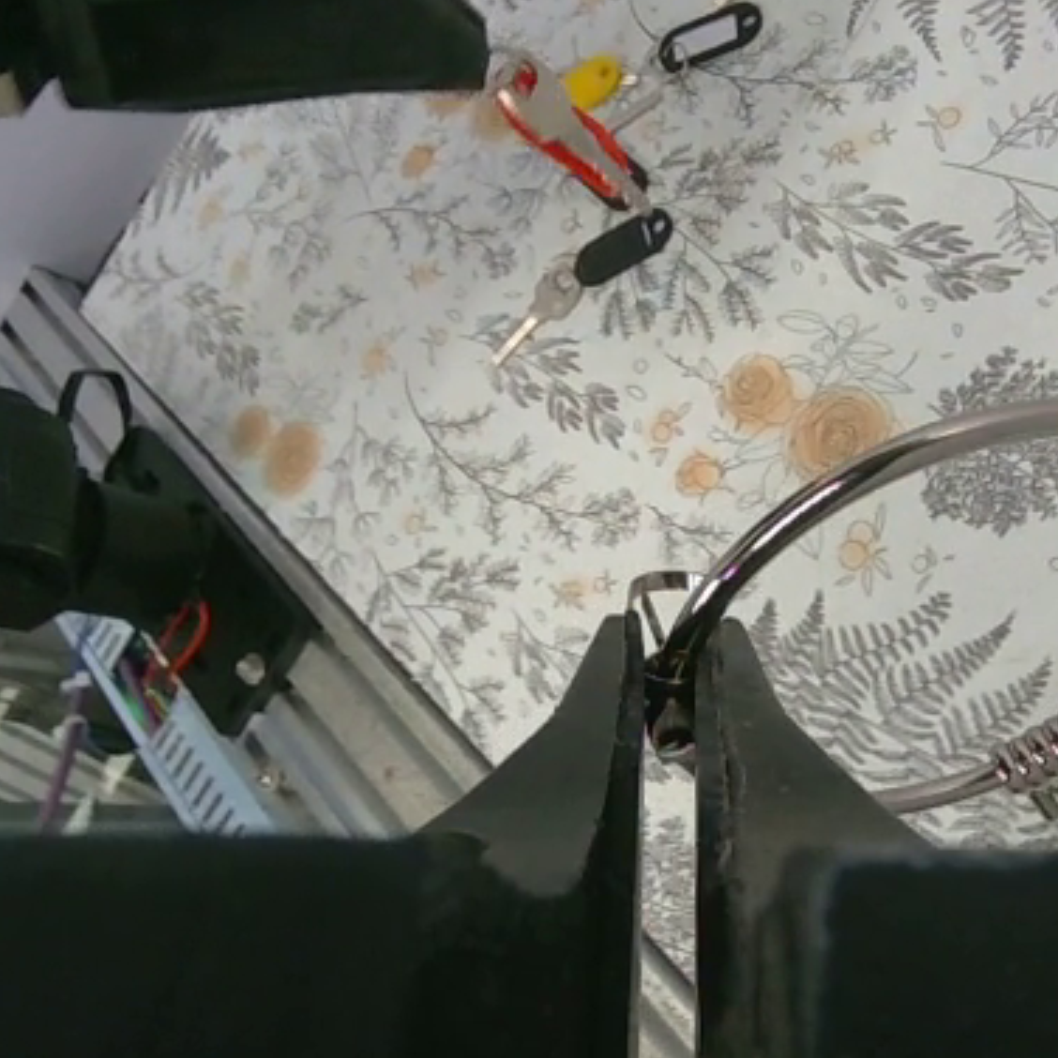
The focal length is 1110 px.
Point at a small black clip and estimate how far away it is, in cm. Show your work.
Location: (744, 18)
Endpoints: (658, 60), (761, 15)
Size in the image = √((761 − 658)² + (60 − 15)²) = 112 px
True size ≈ 4.8 cm
Depth = focal length × true size ÷ size in the image = 1110 × 4.8 ÷ 112 = 47.6 cm
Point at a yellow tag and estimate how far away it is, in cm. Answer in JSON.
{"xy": [600, 88], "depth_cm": 49.4}
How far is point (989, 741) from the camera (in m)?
0.34
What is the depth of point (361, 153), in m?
0.58
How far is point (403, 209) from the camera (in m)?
0.55
